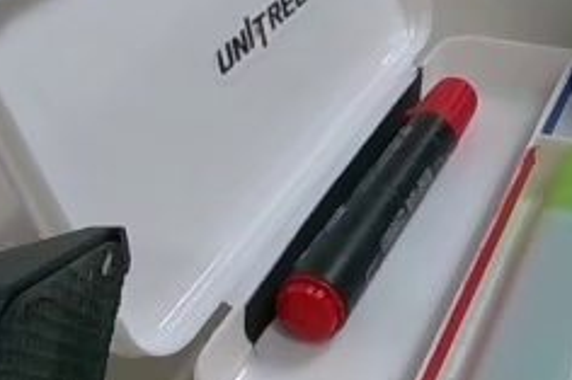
The breadth of the red marker is about 1.6 cm.
To fit around the red cap seen at x=309, y=306, the fingers should spread 1.5 cm.
